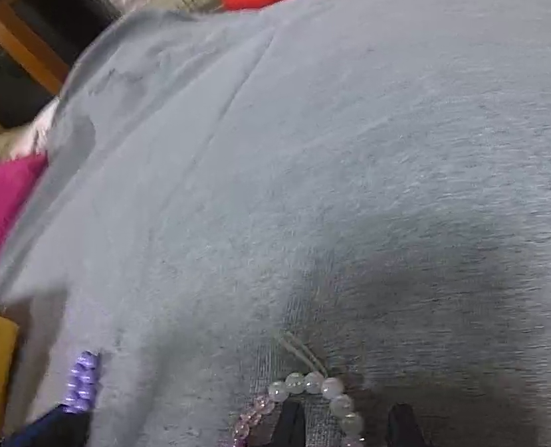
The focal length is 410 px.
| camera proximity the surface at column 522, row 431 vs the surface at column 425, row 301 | The surface at column 522, row 431. |
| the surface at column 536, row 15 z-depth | 210 mm. |
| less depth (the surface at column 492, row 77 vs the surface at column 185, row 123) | The surface at column 492, row 77. |
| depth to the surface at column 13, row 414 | 286 mm. |
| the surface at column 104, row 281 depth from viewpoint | 284 mm. |
